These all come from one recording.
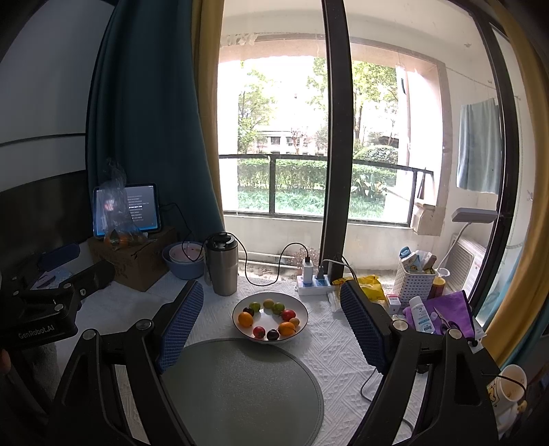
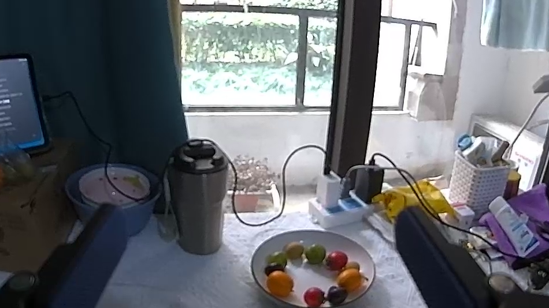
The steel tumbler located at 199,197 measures 81 mm across.
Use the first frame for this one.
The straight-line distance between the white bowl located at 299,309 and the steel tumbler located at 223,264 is 224 mm.
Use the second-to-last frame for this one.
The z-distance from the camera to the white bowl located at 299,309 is 490 mm.
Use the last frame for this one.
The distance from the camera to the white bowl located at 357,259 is 489 mm.
